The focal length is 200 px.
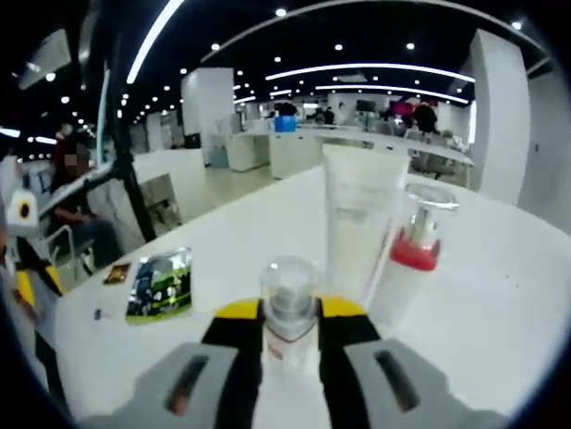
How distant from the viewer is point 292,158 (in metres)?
2.720

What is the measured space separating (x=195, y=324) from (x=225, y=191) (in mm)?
2636

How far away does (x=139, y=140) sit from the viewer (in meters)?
3.644

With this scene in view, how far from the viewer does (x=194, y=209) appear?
184.3cm

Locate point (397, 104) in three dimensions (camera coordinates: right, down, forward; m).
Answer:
(2.629, -2.580, 3.454)

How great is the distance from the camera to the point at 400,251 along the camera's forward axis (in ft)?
0.370

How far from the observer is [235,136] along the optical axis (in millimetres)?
3249

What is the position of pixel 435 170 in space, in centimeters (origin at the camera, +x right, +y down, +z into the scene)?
(229.4, -66.8, 225.2)

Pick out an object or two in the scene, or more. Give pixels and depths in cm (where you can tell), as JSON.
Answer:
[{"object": "red-collared bottle", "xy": [417, 242], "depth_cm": 10.5}, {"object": "clear-capped bottle", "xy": [289, 298]}, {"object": "white tube", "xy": [358, 219], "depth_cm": 12.7}]

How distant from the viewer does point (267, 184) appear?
2849mm

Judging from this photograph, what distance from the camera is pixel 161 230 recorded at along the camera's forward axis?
1.640 metres

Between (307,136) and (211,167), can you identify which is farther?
(211,167)

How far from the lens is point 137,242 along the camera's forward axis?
49.83 inches

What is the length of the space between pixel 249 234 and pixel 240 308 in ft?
0.937

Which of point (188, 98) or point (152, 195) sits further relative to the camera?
point (188, 98)

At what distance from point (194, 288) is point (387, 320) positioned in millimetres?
249

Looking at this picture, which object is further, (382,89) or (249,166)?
(382,89)

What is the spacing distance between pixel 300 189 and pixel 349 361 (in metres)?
0.542
